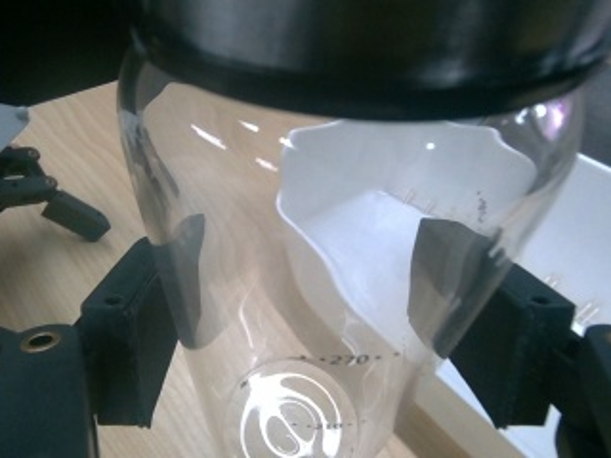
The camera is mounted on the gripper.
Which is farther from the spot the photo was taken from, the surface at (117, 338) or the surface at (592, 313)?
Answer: the surface at (592, 313)
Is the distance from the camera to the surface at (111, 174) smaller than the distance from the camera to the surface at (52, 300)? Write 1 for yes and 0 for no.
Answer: 0
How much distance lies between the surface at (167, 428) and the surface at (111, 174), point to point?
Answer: 21.6 cm
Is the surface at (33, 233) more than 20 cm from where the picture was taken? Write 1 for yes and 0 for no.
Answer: 1
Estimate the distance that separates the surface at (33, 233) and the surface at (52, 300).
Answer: 6.6 cm
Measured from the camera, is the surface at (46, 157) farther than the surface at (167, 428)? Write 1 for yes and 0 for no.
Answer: 1
